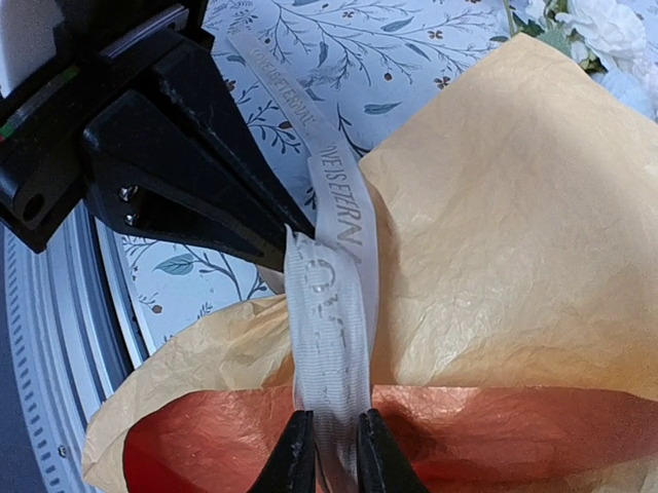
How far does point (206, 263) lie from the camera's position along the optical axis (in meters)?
0.21

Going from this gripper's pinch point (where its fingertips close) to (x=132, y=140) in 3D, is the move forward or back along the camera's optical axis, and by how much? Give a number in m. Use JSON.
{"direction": "back", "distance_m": 0.019}

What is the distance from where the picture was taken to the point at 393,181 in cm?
15.0

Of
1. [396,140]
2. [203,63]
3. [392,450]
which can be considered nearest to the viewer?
[392,450]

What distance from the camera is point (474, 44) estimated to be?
23.8 cm

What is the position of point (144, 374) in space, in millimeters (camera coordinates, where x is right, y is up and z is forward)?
(-97, -68, 155)

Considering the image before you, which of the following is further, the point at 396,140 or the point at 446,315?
the point at 396,140

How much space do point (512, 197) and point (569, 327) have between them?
0.05m

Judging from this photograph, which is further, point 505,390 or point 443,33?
point 443,33

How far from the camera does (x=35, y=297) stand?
236 millimetres

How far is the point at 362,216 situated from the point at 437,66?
183mm

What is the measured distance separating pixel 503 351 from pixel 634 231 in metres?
0.06

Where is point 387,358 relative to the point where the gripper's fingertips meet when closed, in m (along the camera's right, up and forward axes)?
(0.017, 0.014, 0.017)

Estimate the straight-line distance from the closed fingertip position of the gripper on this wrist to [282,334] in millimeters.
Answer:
46

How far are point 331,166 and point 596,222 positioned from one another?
0.10m

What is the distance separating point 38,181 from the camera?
0.06 meters

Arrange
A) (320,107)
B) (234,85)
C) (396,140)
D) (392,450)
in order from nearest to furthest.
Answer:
(392,450) → (396,140) → (320,107) → (234,85)

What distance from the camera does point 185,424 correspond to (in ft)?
0.36

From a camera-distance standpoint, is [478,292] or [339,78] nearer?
[478,292]

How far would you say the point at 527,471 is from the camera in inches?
3.41

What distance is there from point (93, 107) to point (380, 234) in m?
0.11

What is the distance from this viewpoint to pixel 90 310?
220mm

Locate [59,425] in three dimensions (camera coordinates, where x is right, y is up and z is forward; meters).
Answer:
(-0.211, -0.141, 0.189)

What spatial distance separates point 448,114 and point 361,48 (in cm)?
14.2

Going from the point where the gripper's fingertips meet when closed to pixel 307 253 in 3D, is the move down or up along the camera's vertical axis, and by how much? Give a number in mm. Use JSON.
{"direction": "up", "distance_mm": 50}

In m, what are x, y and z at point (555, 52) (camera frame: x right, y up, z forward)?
(0.101, 0.086, 0.118)

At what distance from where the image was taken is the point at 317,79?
0.25 m
